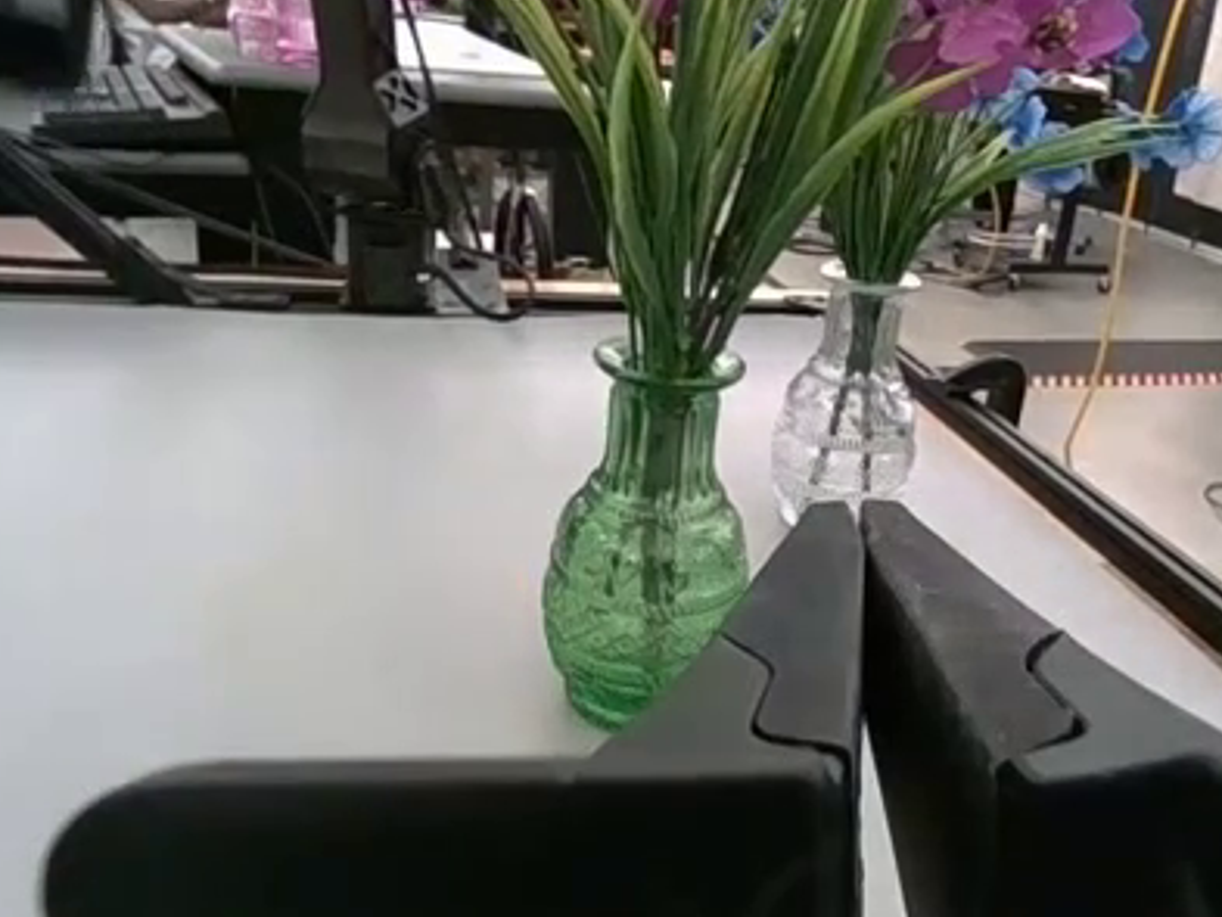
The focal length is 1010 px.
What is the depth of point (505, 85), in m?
1.19
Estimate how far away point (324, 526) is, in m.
0.45
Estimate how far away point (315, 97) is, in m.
0.65
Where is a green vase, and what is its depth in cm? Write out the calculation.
Location: (645, 573)
Edge pixels: (561, 517), (743, 558)
Size in pixels = √((743 - 561)² + (558 - 517)²) = 187 px
Physical size ≈ 6.7 cm
Distance = focal length × physical size / size in pixels = 1010 × 6.7 / 187 = 36.2 cm
